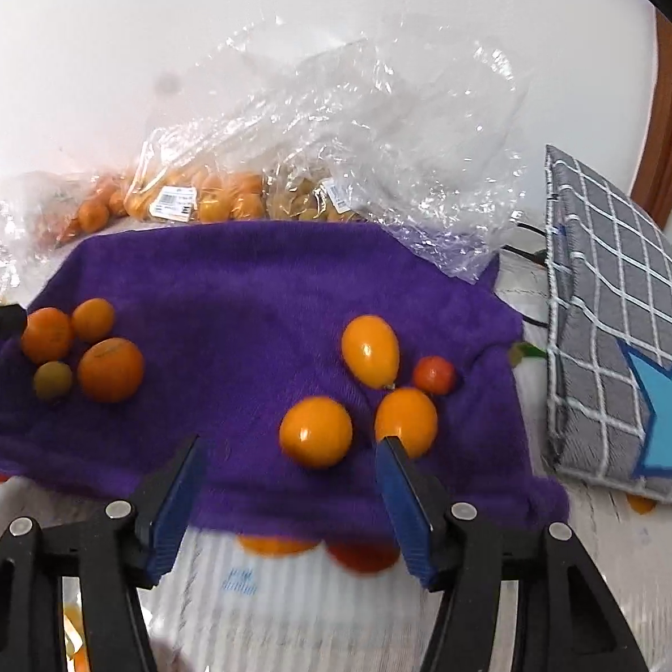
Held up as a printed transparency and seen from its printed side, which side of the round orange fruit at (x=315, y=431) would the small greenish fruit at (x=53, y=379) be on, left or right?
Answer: left
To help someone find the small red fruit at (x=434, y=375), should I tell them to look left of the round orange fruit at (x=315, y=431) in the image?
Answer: no
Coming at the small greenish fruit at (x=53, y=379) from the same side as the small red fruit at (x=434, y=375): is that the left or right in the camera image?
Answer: right
